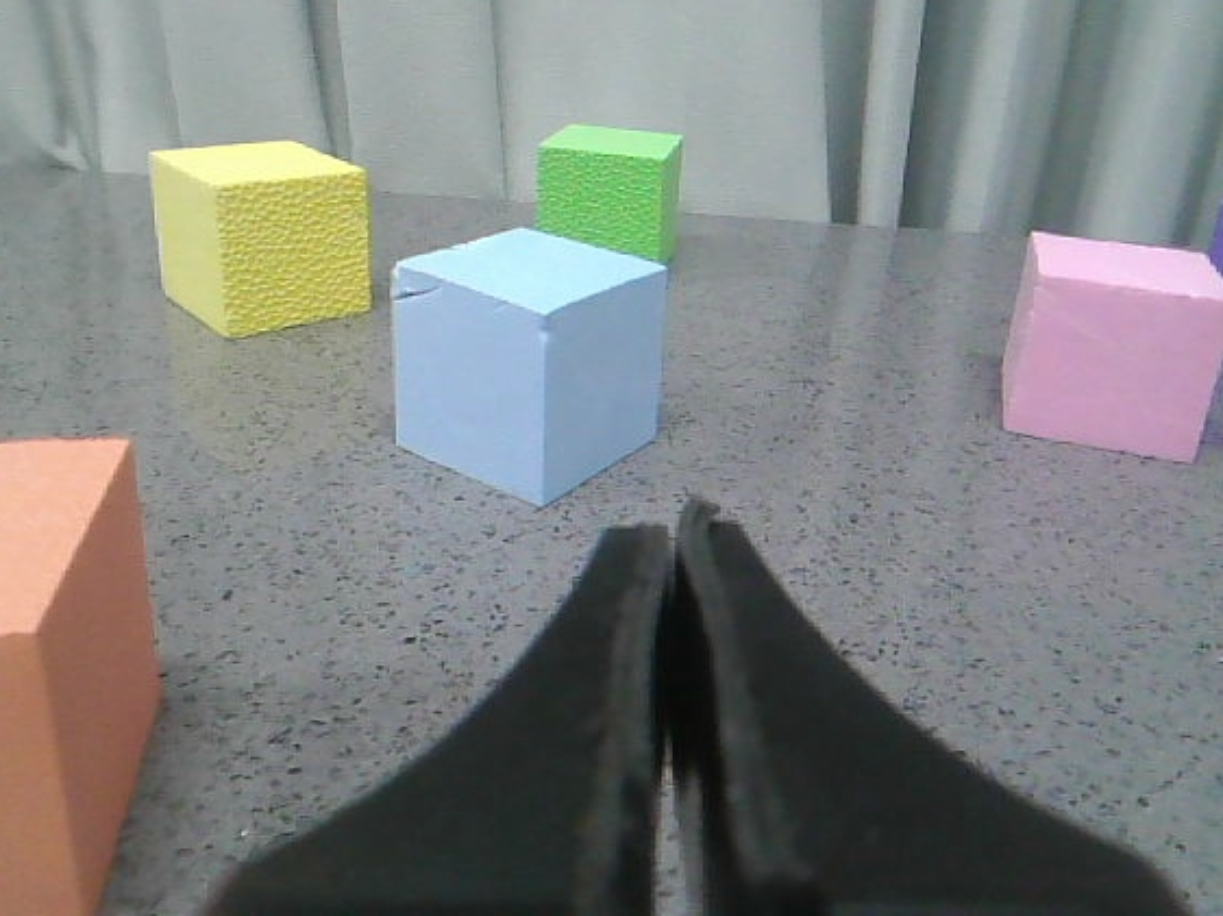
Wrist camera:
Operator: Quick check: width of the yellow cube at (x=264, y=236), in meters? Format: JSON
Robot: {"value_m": 0.086}
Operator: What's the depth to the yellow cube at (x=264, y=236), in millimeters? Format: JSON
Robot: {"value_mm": 402}
